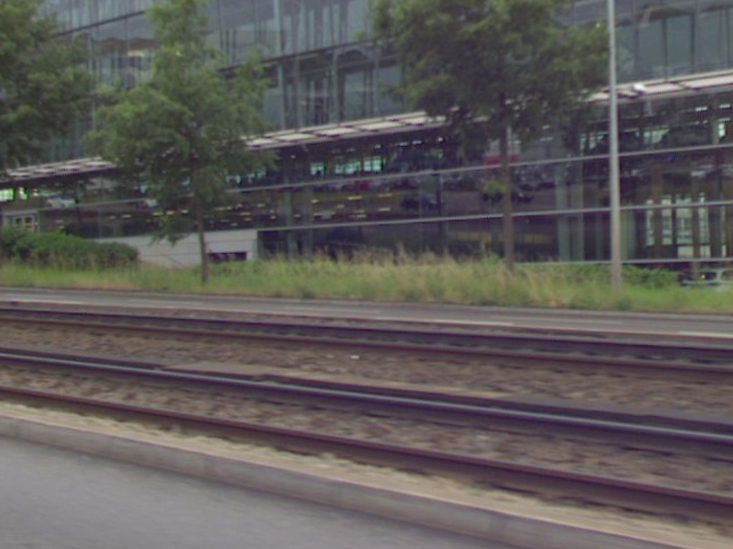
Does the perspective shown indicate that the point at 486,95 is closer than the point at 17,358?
No

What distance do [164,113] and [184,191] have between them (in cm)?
433

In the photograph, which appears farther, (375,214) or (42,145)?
(375,214)

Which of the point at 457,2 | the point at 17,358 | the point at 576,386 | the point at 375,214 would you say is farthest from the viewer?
the point at 375,214

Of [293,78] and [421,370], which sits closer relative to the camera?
[421,370]

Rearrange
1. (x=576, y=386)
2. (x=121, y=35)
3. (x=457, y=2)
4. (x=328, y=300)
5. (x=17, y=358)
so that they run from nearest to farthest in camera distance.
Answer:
(x=576, y=386)
(x=17, y=358)
(x=457, y=2)
(x=328, y=300)
(x=121, y=35)

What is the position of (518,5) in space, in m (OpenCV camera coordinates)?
(3.45, -5.90, 25.20)

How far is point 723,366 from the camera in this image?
36.3 ft

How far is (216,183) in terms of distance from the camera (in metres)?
34.9

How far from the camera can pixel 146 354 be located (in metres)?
14.0

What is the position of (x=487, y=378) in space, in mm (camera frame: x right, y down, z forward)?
(1137, 941, 10562)

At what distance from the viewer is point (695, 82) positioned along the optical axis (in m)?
35.6

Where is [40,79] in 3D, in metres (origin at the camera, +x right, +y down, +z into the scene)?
(-11.46, -6.75, 41.03)

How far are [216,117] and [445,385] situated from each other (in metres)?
25.0

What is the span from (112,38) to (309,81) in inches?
621

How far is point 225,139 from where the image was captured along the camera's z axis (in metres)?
37.1

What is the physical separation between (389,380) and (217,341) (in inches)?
154

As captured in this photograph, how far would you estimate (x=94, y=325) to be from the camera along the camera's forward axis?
18823 millimetres

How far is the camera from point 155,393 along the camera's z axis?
1143 centimetres

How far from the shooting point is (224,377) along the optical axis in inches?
463

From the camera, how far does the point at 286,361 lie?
1273 cm

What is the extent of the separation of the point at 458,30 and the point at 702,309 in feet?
27.2

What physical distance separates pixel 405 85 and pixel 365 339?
15688mm
